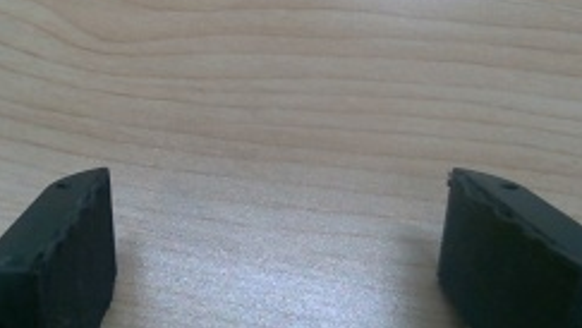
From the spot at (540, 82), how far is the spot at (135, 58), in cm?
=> Around 10.6 centimeters.
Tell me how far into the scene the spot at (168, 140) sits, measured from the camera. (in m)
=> Around 0.123 meters.
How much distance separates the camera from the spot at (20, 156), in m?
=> Around 0.117 meters.
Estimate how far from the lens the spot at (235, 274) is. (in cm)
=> Around 10.9 centimeters.
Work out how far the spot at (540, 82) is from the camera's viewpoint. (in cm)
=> Around 14.3 centimeters.
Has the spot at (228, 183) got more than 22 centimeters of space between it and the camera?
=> No.
